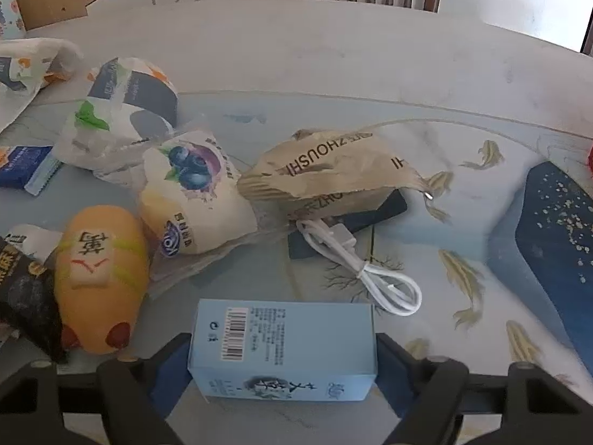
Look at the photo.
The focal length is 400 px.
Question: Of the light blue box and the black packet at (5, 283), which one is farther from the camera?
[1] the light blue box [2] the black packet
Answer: 2

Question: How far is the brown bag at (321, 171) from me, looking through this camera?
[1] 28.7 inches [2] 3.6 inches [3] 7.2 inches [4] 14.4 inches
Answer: 3

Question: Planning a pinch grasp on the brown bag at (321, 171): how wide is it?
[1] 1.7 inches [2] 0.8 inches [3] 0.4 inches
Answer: 1

